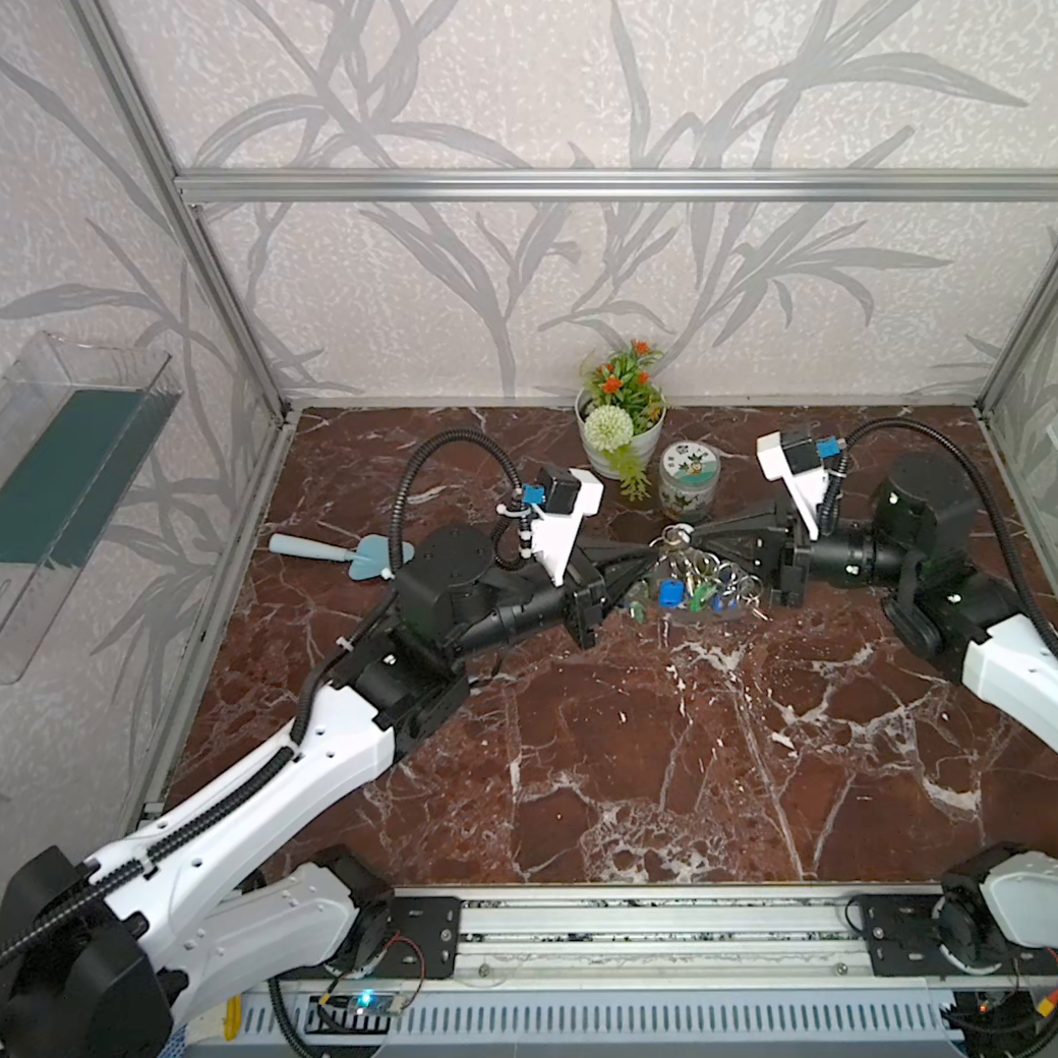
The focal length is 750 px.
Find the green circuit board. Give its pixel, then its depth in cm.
(329, 1013), 73.0 cm
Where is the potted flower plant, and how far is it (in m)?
(620, 406), 1.026 m
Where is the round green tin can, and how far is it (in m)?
(689, 468), 1.040 m
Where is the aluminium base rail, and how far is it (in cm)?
(550, 941), 76.0 cm
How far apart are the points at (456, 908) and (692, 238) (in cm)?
87.5
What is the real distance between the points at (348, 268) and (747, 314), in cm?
60.3
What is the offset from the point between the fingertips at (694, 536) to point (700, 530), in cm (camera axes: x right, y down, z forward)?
0.5, -0.6, -0.7
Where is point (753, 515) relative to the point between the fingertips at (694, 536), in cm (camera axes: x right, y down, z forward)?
5.0, -2.1, -1.8
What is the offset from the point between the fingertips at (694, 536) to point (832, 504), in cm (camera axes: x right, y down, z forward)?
10.8, -3.3, -6.0
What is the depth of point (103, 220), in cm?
86.4
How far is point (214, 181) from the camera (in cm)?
95.5
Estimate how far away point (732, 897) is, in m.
0.78
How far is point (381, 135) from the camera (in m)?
0.94
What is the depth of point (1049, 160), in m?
0.97
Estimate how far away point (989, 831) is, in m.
0.82
